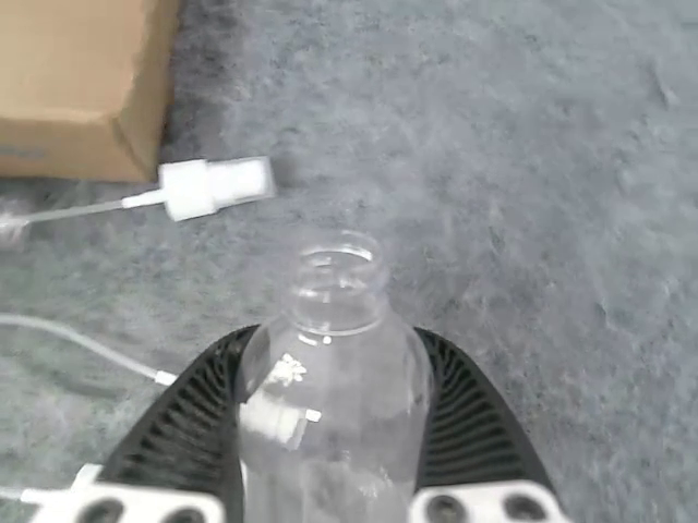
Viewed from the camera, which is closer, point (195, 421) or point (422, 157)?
point (195, 421)

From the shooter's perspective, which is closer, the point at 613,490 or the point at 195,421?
the point at 195,421

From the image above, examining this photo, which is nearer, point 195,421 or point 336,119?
point 195,421

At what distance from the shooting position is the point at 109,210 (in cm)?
21.0

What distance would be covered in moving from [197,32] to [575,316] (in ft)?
0.72

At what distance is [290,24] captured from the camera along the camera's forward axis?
243 mm

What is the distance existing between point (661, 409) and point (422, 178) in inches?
5.80

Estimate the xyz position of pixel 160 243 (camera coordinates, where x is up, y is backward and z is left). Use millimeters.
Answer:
(8, -209, 84)

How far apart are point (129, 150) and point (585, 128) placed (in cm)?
20.9

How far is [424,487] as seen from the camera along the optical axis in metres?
0.08

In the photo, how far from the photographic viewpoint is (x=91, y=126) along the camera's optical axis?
16.2 cm

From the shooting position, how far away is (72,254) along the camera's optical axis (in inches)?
8.03

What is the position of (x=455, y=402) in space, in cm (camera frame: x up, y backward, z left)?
(-2.9, -10.2, -2.0)

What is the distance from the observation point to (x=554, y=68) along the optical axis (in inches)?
9.97

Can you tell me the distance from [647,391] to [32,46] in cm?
27.7

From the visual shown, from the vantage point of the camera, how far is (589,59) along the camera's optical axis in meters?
0.26

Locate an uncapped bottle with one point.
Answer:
[328,376]

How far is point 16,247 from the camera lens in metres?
0.20
